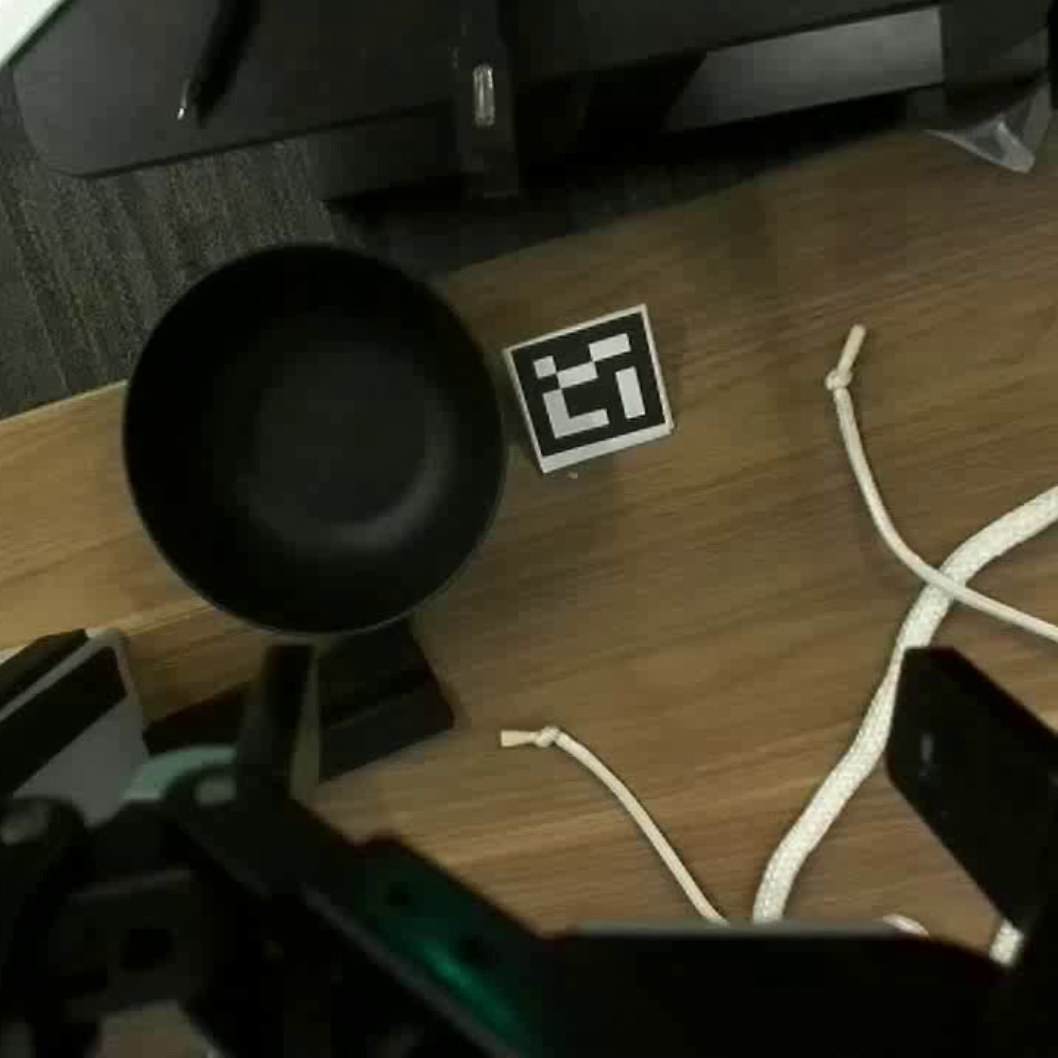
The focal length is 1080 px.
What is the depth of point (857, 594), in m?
0.521
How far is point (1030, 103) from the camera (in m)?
0.455
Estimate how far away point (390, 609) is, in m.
0.482
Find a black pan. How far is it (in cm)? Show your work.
Location: (313, 413)
Edges: (178, 304), (450, 576)
Span in pixels = √((450 − 178)² + (576 − 304)²) = 385 px
True span ≈ 17.1 cm
Depth = focal length × true span / span in pixels = 1080 × 17.1 / 385 = 48.0 cm
